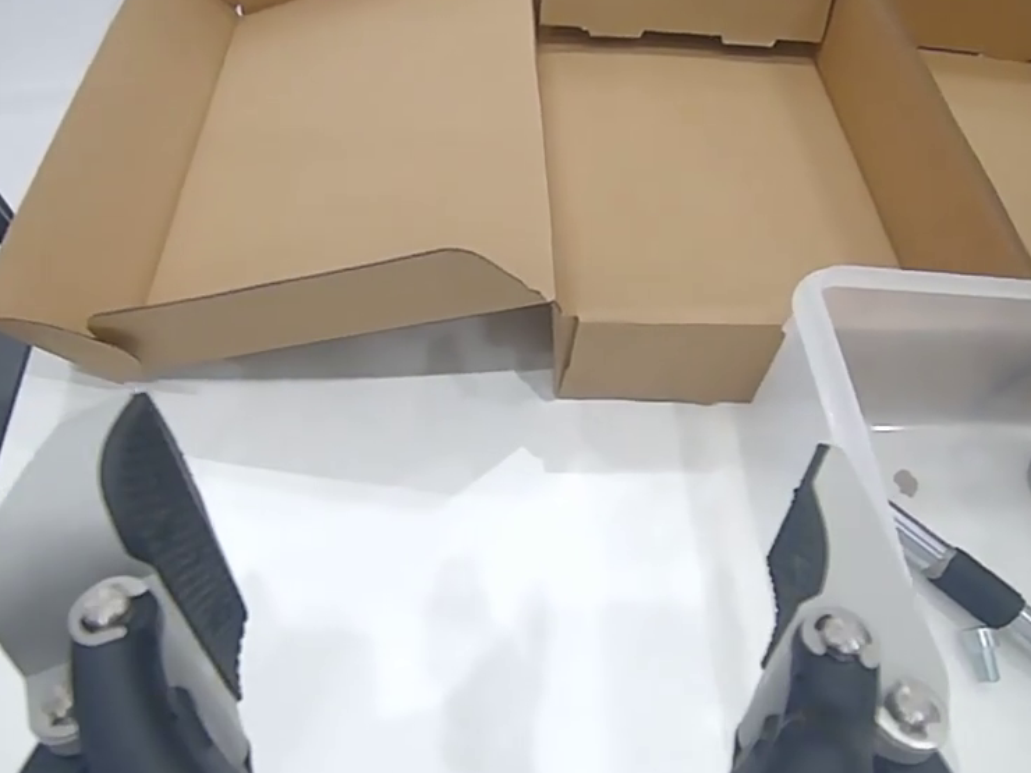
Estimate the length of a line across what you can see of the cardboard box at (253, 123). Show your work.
Physical size: about 25.0 cm
Edge pixels: (42, 163), (534, 72)
Apparent size = sqrt((534 - 42)^2 + (163 - 72)^2) = 500 px
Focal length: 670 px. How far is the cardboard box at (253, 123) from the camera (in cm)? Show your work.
Depth = focal length * physical size / apparent size = 670 * 25.0 / 500 = 33.5 cm
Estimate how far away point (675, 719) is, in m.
0.259
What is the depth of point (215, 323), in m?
0.283
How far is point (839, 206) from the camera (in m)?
0.386
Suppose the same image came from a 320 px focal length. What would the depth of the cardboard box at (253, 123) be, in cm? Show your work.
Depth = focal length * physical size / apparent size = 320 * 25.0 / 500 = 16.0 cm
